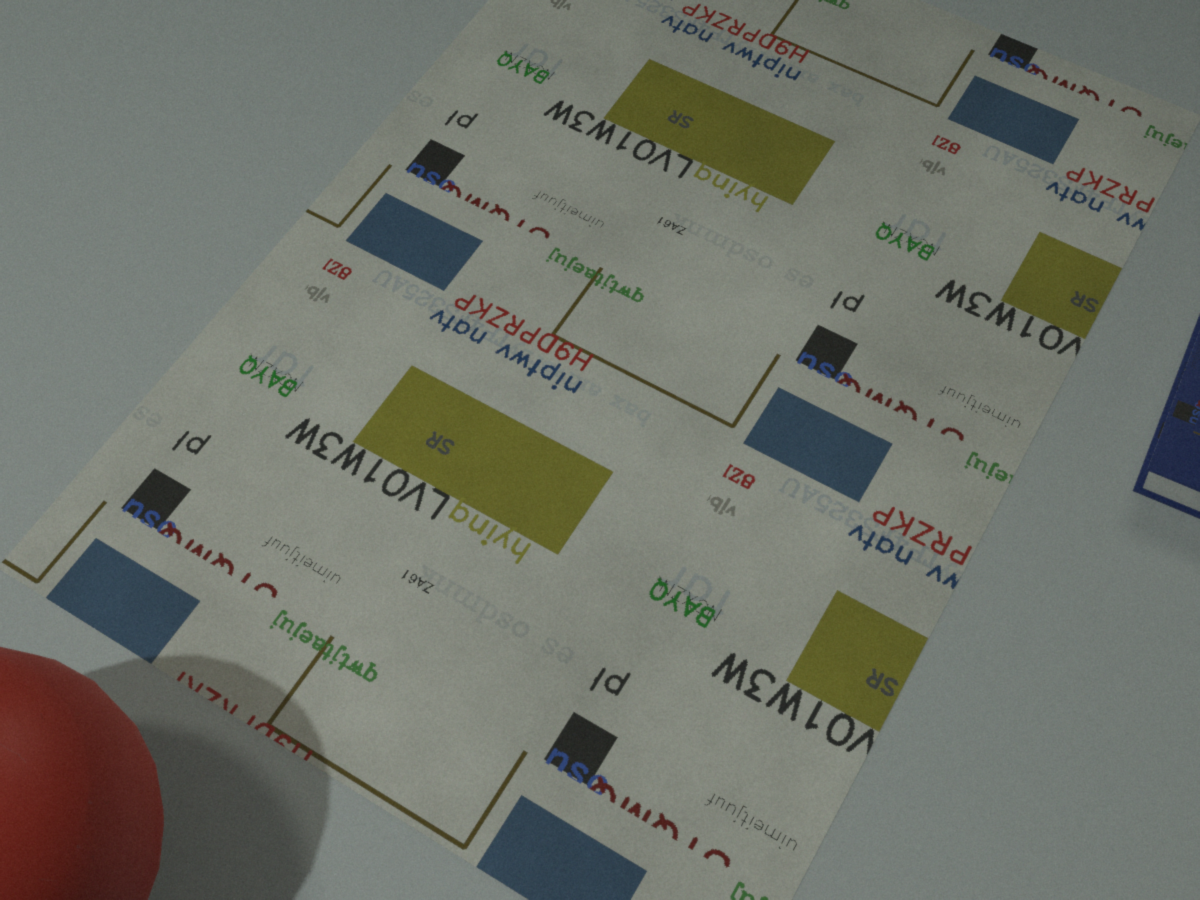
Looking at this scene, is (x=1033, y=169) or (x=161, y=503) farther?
(x=1033, y=169)

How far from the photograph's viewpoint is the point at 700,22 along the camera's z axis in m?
0.454

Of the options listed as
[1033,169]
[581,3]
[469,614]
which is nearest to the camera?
[469,614]

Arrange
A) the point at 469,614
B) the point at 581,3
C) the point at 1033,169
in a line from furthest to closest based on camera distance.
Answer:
the point at 581,3 → the point at 1033,169 → the point at 469,614

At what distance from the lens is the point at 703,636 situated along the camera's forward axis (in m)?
0.357

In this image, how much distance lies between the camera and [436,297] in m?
0.405

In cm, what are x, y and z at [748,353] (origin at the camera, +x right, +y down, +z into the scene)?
(4.1, -2.6, 39.6)

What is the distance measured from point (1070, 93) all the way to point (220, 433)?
10.62 inches

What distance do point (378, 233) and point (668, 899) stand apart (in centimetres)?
20.2

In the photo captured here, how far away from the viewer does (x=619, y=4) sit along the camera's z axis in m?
0.458

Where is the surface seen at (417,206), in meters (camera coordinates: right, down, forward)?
(-0.053, -0.071, 0.420)

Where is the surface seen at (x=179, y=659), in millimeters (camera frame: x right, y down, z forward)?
(-103, 51, 355)

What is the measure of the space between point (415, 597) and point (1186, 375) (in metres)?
0.207

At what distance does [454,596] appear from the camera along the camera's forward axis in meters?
0.362

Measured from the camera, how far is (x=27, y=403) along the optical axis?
1.280 feet

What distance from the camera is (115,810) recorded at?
0.286m

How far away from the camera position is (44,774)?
0.276 metres

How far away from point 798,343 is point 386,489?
0.389 feet

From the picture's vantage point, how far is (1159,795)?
338mm

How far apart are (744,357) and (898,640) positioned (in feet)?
0.291

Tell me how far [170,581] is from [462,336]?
10.1 cm

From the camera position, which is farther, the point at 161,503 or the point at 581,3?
the point at 581,3
